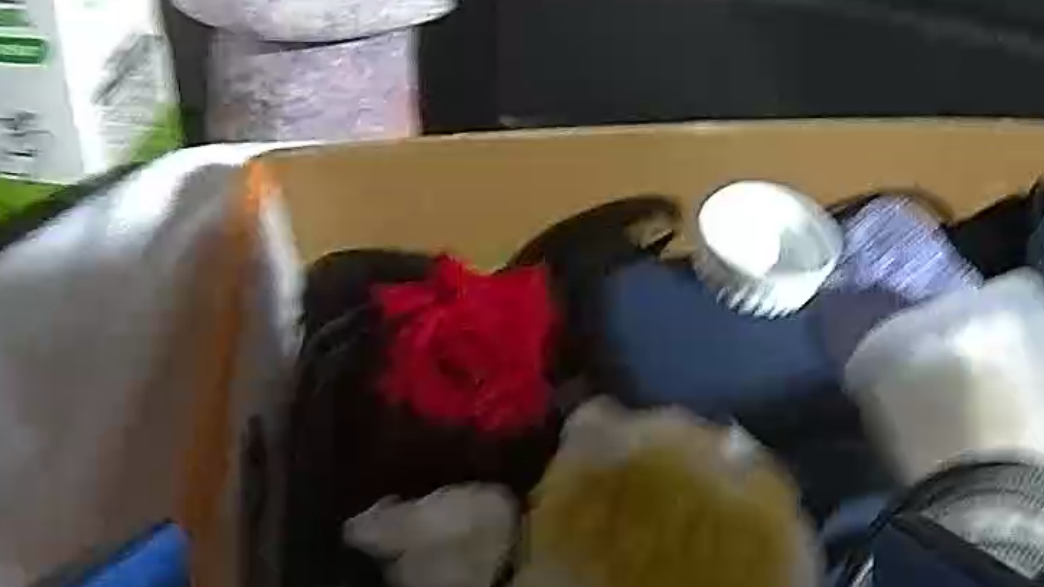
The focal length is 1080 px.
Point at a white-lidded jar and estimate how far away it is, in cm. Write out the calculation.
Position in the image: (770, 235)
Edges: (712, 193), (815, 296)
Size in the image = √((815 - 712)² + (296 - 193)²) = 146 px
Physical size ≈ 4.2 cm
Depth = focal length × physical size / size in the image = 1080 × 4.2 / 146 = 31.1 cm
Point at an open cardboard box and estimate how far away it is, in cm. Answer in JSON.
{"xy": [687, 146], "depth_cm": 33.2}
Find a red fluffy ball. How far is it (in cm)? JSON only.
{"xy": [466, 355], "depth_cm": 29.9}
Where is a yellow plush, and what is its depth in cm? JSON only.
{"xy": [649, 564], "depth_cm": 19.5}
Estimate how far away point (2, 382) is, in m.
0.263
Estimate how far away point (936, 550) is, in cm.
12.1
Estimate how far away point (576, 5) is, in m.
0.384
